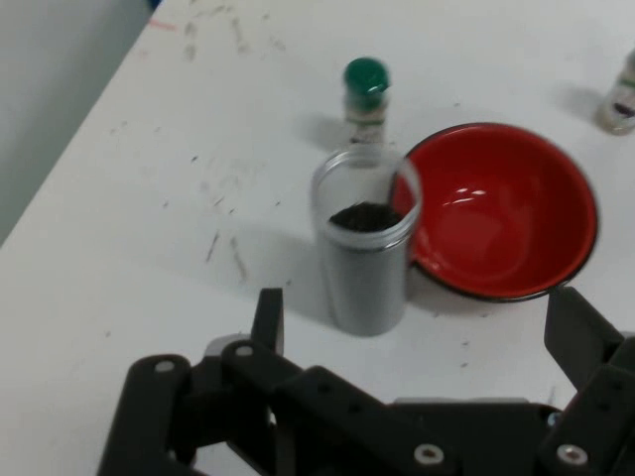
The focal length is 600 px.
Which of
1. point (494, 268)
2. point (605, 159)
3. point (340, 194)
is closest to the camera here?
point (340, 194)

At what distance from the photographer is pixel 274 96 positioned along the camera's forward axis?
59.6 centimetres

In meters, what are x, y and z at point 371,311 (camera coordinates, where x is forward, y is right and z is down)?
(0.428, 0.038, 0.053)

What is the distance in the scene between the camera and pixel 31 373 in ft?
1.601

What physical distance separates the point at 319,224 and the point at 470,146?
0.701 feet

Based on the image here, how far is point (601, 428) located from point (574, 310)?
2.69 inches

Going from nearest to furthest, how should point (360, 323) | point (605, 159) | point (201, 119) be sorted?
point (360, 323) < point (605, 159) < point (201, 119)

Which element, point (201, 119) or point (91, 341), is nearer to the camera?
point (91, 341)

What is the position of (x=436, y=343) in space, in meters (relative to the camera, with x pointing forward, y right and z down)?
(0.475, 0.093, 0.084)

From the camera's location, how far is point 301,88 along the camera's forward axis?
0.598 m

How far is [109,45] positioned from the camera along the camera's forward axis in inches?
28.70

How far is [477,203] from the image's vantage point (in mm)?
517

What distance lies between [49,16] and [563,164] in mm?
536

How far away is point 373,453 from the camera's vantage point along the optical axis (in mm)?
96

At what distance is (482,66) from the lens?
594 millimetres

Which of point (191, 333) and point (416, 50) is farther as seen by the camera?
point (416, 50)

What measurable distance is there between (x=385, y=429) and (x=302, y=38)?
22.83 inches

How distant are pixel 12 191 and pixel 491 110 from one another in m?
0.495

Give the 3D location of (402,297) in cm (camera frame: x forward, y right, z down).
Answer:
(43.7, 6.1, 4.4)

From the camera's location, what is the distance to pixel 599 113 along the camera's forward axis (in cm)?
55.1

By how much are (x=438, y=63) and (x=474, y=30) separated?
5.8 centimetres

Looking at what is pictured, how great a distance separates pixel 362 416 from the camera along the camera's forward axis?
0.105 meters
